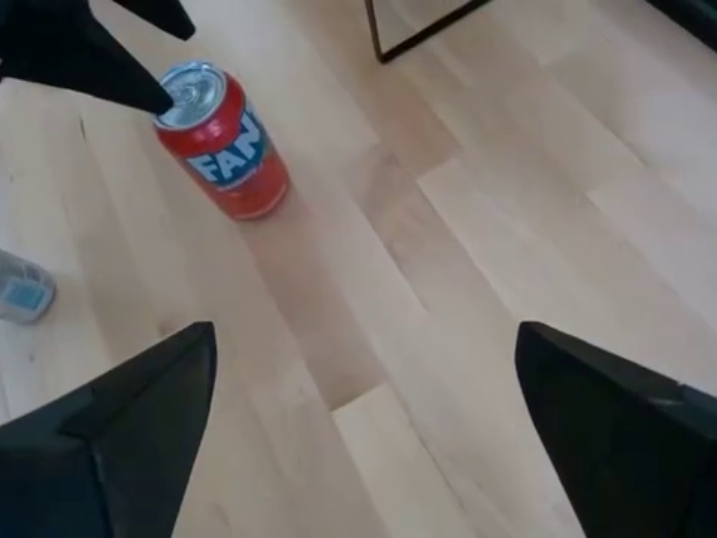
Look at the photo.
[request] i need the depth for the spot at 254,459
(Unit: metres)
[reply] 0.330 metres or so.
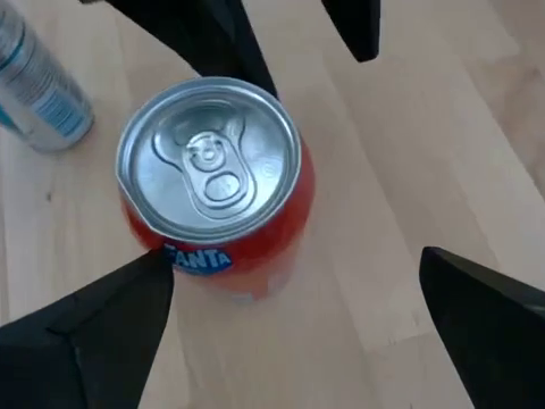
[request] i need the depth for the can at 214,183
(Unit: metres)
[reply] 0.109 metres or so.
